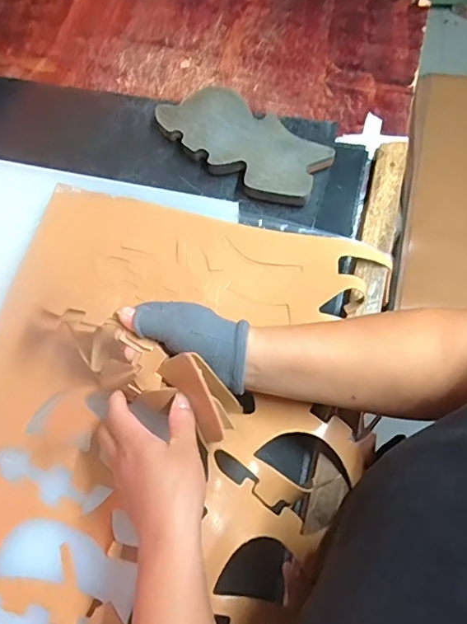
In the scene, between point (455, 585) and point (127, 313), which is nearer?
point (455, 585)

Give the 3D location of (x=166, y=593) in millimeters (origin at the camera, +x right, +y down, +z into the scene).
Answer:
(-40, 171, 296)

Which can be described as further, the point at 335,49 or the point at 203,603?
the point at 335,49

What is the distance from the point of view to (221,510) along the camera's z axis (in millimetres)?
380

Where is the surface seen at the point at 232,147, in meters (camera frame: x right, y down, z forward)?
(-0.001, -0.191, 0.565)

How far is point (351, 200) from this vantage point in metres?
0.57

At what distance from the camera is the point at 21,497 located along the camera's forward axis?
1.417ft

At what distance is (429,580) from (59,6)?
2.656ft

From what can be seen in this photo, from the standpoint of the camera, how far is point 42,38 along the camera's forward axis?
679 millimetres

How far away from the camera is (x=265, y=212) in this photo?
21.93 inches

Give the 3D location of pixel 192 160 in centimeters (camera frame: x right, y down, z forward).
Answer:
(-4.9, -18.2, 58.3)

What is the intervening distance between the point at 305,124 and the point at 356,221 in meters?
0.14

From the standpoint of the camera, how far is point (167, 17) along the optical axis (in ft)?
2.27

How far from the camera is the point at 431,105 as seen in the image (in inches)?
64.04

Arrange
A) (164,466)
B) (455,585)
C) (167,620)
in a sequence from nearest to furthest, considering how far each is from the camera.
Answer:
(455,585) → (167,620) → (164,466)

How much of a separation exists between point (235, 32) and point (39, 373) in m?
0.53

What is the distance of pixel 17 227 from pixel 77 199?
0.12 metres

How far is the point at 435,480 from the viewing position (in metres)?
0.24

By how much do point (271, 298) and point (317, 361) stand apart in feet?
0.40

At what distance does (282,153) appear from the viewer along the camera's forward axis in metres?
0.56

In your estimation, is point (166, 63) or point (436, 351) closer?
point (436, 351)

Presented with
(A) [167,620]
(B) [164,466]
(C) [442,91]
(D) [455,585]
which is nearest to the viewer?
(D) [455,585]

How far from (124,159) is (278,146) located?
185mm
